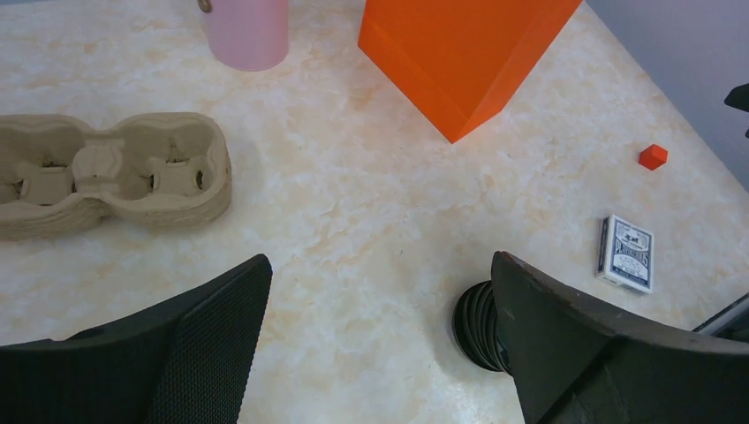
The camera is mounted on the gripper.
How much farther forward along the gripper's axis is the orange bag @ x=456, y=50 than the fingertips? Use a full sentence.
Only counting the approach direction, the orange bag @ x=456, y=50 is forward of the fingertip plane by 33.7 cm.
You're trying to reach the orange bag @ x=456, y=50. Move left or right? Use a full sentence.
Aligning the TCP with the orange bag @ x=456, y=50 requires a shift to the right.
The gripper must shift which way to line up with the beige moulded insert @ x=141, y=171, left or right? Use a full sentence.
To grasp the beige moulded insert @ x=141, y=171, the jaws have to slide left.
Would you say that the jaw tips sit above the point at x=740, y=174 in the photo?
No.
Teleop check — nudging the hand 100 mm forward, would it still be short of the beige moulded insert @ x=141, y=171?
yes
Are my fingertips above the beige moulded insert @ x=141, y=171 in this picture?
No.
